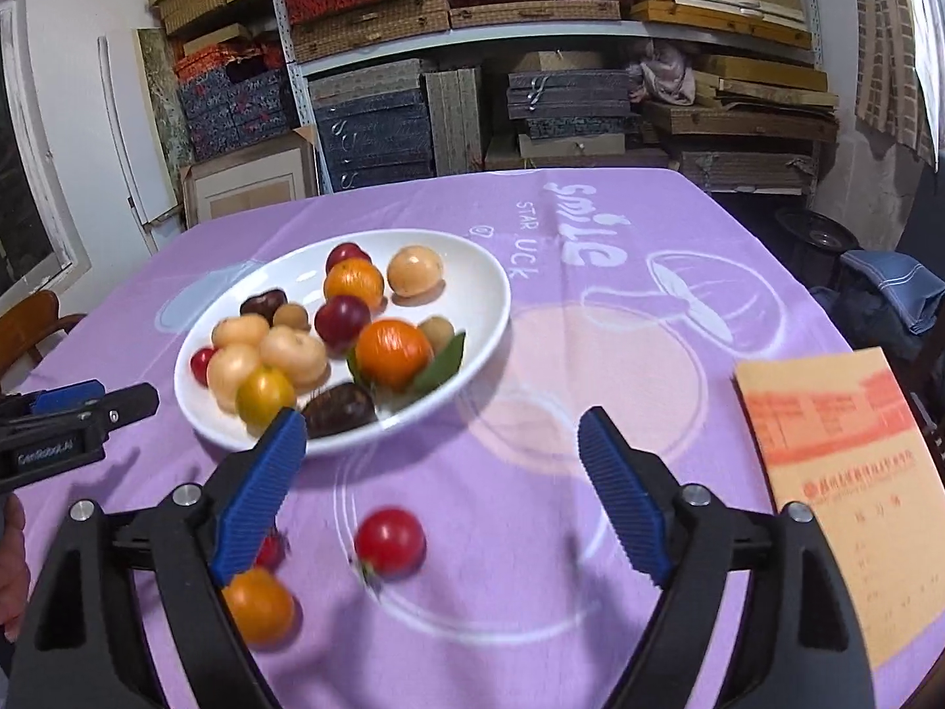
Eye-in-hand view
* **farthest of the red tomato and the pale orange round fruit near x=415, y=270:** pale orange round fruit
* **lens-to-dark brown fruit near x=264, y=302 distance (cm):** 30.6
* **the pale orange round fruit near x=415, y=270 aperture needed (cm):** 4.4
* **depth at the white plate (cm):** 29.5
